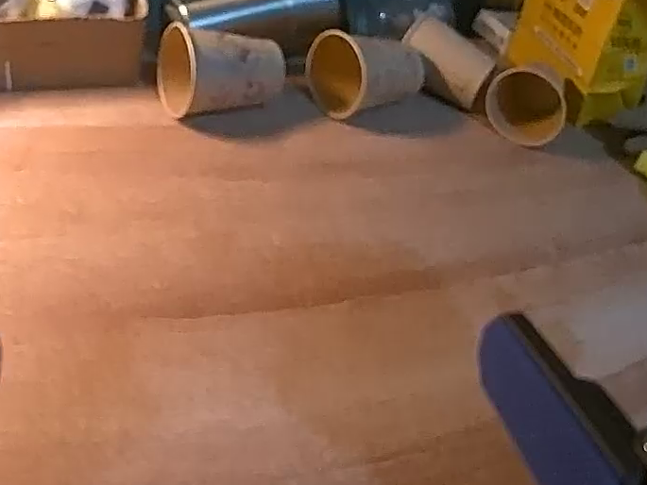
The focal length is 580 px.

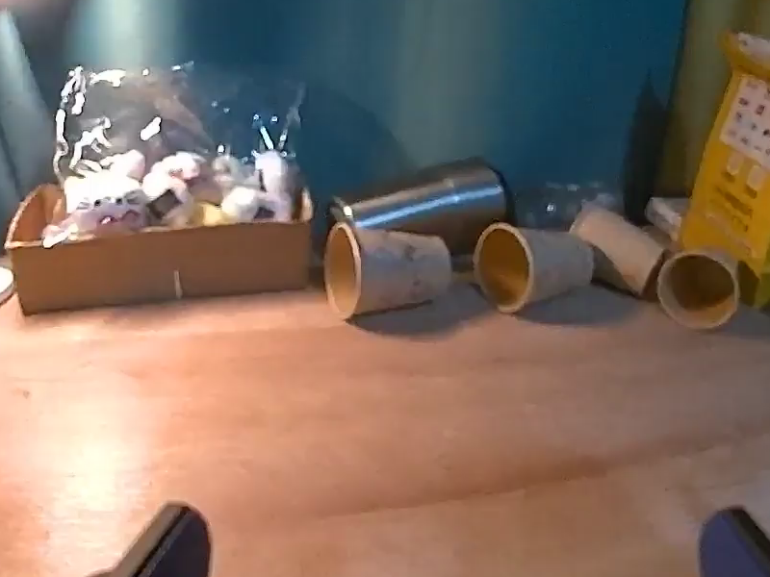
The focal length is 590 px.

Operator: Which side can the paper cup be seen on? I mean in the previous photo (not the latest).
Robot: left
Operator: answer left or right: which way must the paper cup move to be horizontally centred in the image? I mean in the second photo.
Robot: left
